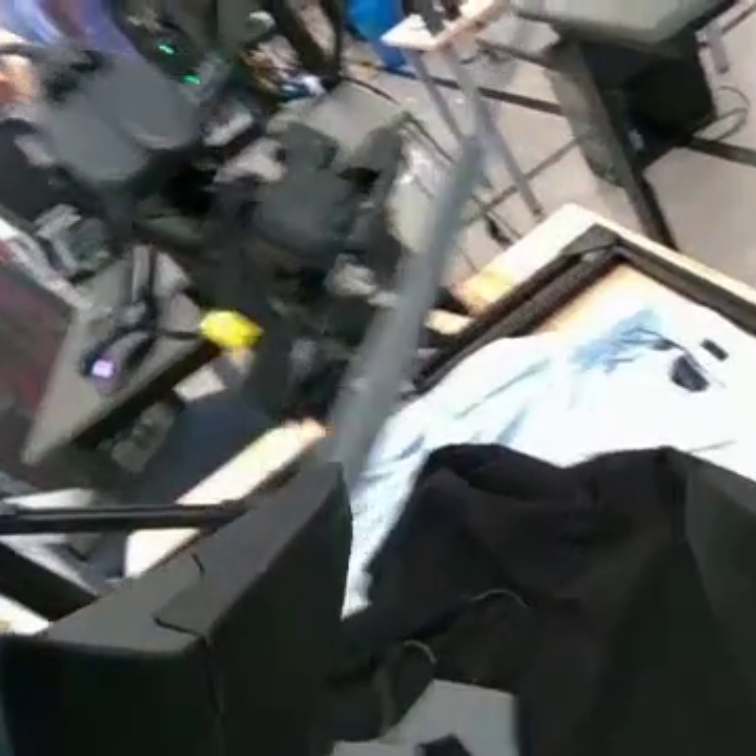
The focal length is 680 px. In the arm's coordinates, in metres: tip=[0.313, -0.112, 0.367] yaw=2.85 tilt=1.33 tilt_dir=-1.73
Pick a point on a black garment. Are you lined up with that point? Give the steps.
Black garment: at (694, 618)
Where the gripper would land if lowered straight down: below the picture
Gap right in the picture ≈ -0.025 m
Gap up in the picture ≈ 0.192 m
Picture right, in the arm's axes = (cos(yaw), sin(yaw)) = (cos(2.85), sin(2.85)) = (-0.958, 0.287)
Picture up, in the arm's axes = (-sin(yaw), cos(yaw)) = (-0.287, -0.958)
Move = gap right · picture right + gap up · picture up = -0.025 · (-0.958, 0.287) + 0.192 · (-0.287, -0.958) = (-0.031, -0.191) m
New position = tip + move = (0.313, -0.112) + (-0.031, -0.191) = (0.282, -0.303) m
Distance to move = √((-0.031)² + (-0.191)²) = 0.193 m
Lined up (within 0.02 m)? 0.193 ≥ 0.02, so no
